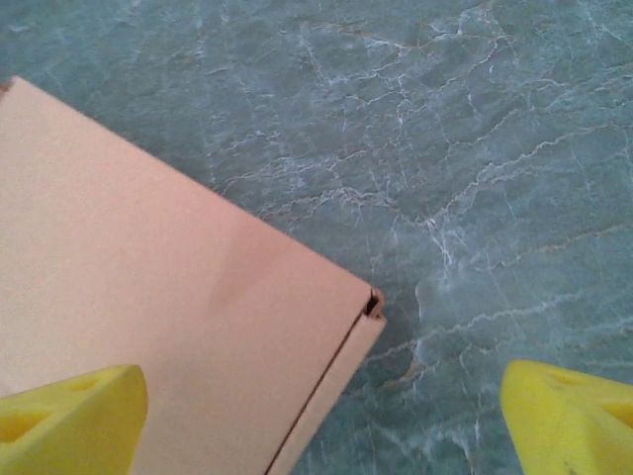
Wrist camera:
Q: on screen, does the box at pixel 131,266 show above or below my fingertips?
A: The box at pixel 131,266 appears above the fingertips in the image.
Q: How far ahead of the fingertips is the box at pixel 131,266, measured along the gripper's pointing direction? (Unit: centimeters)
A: 2.7 centimeters forward.
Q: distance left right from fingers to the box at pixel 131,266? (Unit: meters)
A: That's 0.055 meters left.
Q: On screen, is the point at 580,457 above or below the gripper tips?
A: In the camera image, the point at 580,457 is below the gripper tips.
